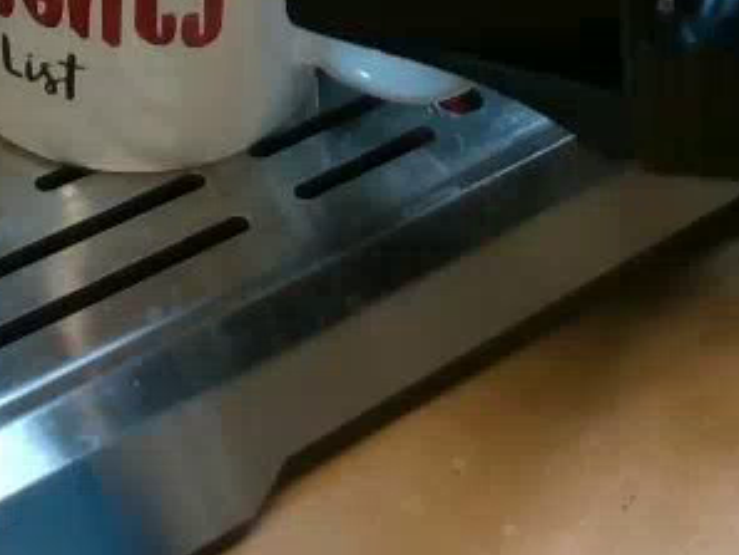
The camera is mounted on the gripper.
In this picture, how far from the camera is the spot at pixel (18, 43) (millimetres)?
Depth: 279 millimetres.
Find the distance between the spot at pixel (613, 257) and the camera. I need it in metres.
The camera is 0.34 metres from the spot at pixel (613, 257).
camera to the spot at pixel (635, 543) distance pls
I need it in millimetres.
It's about 318 millimetres away.
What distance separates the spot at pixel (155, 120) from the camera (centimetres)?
The spot at pixel (155, 120) sits about 29 centimetres away.
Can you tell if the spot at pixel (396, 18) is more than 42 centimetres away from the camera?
No
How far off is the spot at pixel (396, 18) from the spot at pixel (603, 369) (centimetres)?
The distance is about 13 centimetres.
